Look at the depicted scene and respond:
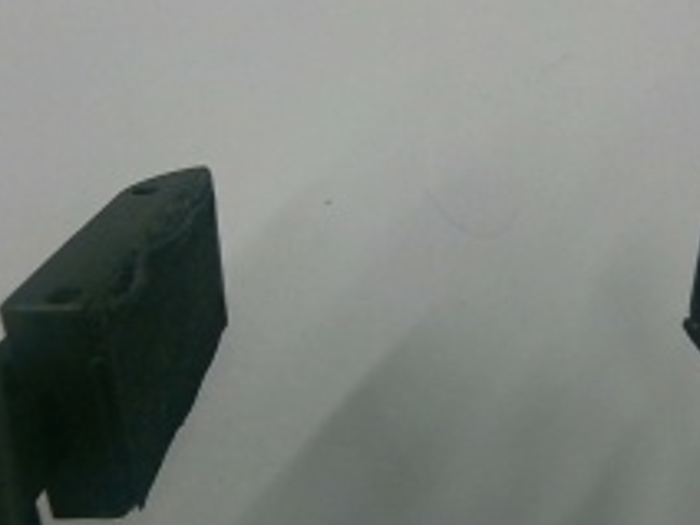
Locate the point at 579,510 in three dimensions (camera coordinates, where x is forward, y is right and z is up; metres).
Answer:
(0.110, 0.036, -0.039)

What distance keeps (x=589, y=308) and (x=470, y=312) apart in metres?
0.022

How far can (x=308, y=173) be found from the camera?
0.152 metres

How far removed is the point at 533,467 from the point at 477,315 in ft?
0.095

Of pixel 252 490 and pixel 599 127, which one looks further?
pixel 599 127

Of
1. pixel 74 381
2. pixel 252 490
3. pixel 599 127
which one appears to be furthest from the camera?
pixel 599 127

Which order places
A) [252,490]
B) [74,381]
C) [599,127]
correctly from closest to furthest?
[74,381], [252,490], [599,127]

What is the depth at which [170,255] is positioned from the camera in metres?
0.090

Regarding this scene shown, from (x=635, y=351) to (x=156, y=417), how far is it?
0.081 meters

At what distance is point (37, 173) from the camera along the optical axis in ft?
0.533

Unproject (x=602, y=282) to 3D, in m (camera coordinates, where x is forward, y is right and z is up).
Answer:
(0.130, 0.047, -0.004)

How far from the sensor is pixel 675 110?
5.84 inches

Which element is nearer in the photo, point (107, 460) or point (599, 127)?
point (107, 460)

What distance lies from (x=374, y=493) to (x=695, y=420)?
54 mm

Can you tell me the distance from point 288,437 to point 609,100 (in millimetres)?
98

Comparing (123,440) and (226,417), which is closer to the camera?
(123,440)

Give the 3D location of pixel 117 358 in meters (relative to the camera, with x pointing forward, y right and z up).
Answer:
(0.077, -0.024, -0.010)

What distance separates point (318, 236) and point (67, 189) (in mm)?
57

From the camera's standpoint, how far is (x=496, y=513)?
0.112 m

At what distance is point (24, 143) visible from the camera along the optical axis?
0.168 m

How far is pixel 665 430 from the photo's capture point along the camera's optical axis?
0.114 metres

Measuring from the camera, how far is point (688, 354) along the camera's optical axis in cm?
12.1

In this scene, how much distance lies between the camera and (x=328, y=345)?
5.17 inches
